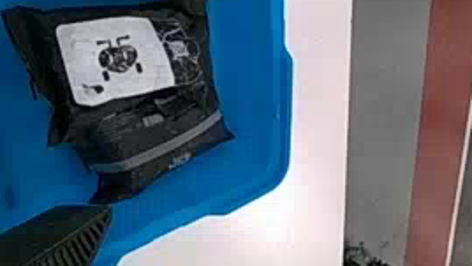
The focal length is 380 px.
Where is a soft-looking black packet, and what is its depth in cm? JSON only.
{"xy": [117, 60], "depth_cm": 24.6}
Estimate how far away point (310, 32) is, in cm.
43.9
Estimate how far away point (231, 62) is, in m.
0.345
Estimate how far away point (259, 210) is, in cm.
44.9
